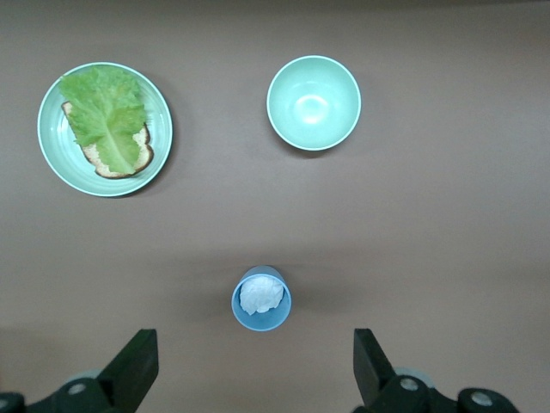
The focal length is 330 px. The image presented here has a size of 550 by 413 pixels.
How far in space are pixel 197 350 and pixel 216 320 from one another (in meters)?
0.061

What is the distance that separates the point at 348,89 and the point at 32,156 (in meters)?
0.498

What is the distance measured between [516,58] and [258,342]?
24.50 inches

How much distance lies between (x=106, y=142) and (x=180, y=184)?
4.69 inches

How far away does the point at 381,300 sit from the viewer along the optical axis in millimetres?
551

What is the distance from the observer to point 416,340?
0.557 metres

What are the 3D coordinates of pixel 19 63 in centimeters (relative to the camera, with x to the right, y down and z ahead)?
(-39.6, -22.5, 50.7)

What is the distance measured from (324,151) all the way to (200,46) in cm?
25.2

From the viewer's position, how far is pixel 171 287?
538 millimetres

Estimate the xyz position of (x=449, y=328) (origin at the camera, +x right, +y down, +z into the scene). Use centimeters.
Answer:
(29.0, 19.9, 55.7)

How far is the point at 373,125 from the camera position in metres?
0.531

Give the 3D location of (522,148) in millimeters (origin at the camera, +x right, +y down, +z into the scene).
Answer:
(401, -101, 541)

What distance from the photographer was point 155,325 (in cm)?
54.2

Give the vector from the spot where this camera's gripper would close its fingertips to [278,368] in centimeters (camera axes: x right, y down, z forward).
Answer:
(1.2, 20.2, 38.9)

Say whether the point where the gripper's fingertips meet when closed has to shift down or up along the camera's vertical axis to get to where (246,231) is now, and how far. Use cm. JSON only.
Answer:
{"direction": "up", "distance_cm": 2.8}

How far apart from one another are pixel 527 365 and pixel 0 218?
35.52 inches

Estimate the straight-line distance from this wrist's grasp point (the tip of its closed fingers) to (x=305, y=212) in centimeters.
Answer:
38.1

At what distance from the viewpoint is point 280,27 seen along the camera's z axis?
51.6cm

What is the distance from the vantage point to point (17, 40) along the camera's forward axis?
0.505 m

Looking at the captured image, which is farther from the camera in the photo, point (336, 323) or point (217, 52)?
point (336, 323)

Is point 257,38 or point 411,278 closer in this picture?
point 257,38

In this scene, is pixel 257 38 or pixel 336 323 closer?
pixel 257 38

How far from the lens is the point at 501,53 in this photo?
530mm

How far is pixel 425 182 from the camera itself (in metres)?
0.540

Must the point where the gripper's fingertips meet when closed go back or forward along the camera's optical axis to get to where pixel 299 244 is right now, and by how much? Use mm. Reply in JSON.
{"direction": "forward", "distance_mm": 376}
